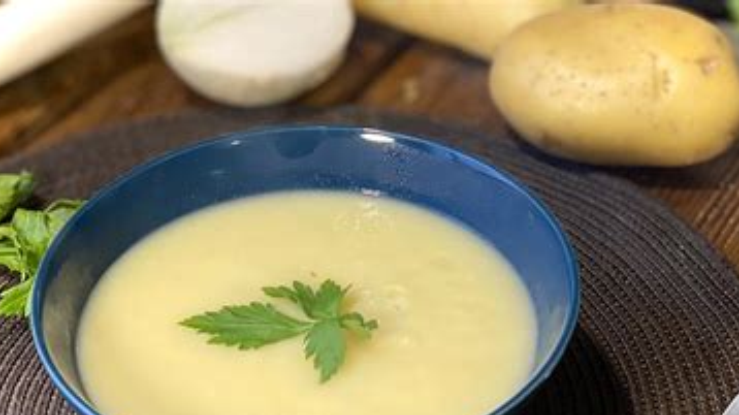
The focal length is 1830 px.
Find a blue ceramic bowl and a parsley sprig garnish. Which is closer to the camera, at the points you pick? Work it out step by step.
Blue ceramic bowl: at (292, 172), depth: about 59.8 cm
Parsley sprig garnish: at (283, 325), depth: about 53.4 cm
Comparison: 53.4 < 59.8
Answer: parsley sprig garnish
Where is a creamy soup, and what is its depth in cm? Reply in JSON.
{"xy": [277, 387], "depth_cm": 52.0}
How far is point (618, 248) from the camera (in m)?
0.614
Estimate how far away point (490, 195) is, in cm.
57.3
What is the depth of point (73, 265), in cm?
54.5
